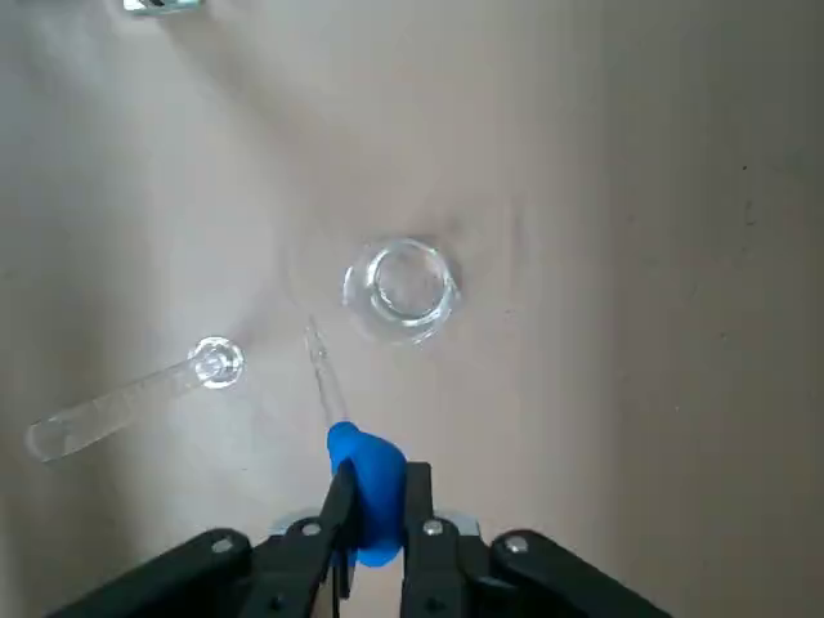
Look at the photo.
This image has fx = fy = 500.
the pipette at (349, 430) distance from fingertips (m):
0.02
